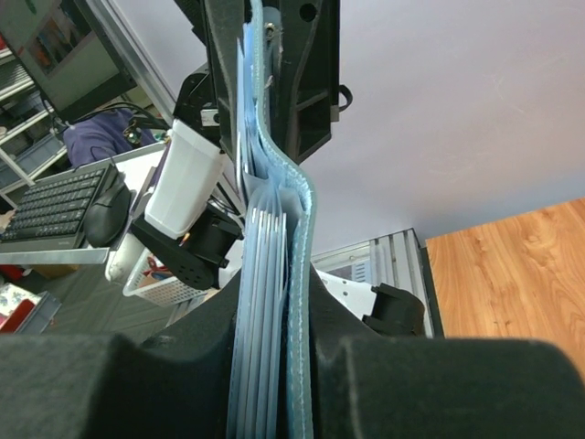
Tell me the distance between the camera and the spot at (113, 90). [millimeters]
542 millimetres
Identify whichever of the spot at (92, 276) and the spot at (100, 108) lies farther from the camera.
the spot at (92, 276)
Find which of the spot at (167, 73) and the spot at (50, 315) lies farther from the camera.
the spot at (50, 315)
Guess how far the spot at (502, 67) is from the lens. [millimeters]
582 millimetres
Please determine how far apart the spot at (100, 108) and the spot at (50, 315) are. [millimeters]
3223 millimetres
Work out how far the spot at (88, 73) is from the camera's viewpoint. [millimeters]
554 millimetres
